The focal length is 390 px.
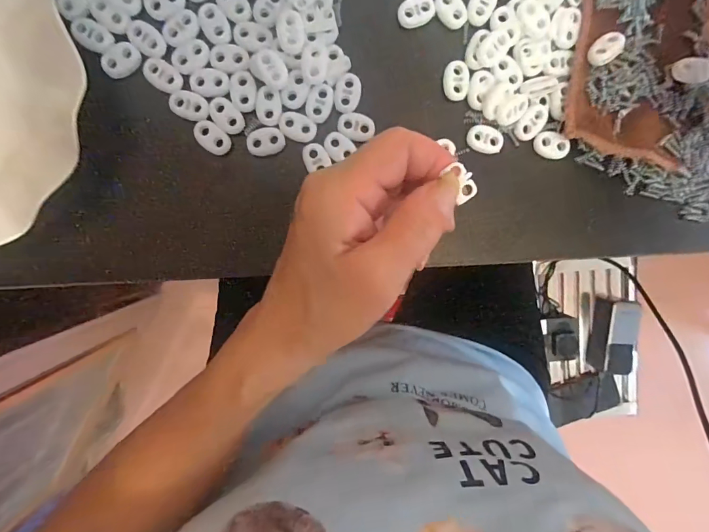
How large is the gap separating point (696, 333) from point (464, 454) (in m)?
1.478

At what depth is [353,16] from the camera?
237mm

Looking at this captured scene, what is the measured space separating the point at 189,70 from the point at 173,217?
9.1 cm

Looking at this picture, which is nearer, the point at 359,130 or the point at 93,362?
the point at 359,130

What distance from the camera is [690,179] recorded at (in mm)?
249

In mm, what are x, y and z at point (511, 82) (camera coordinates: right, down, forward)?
(96, -112, 242)

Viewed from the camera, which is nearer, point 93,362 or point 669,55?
point 669,55

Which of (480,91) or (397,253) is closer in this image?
(397,253)

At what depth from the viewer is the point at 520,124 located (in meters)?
0.242

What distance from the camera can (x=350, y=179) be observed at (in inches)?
6.31

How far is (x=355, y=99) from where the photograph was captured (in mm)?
239

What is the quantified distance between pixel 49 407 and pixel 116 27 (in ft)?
2.284

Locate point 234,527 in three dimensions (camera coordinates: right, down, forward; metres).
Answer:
(-0.057, 0.123, 0.185)

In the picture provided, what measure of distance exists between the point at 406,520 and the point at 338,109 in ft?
0.739

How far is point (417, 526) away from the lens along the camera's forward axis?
18.4cm

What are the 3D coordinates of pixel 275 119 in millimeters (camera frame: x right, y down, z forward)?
(-47, -87, 238)

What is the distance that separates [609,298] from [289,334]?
747 millimetres

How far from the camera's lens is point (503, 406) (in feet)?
1.034

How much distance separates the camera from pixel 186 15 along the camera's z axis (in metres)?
0.230

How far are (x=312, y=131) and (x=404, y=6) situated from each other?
0.090 meters

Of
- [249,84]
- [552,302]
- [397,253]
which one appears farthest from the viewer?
[552,302]

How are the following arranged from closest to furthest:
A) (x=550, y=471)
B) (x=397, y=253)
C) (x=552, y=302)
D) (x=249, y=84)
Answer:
(x=397, y=253) < (x=550, y=471) < (x=249, y=84) < (x=552, y=302)

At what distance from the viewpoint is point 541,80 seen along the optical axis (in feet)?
0.791
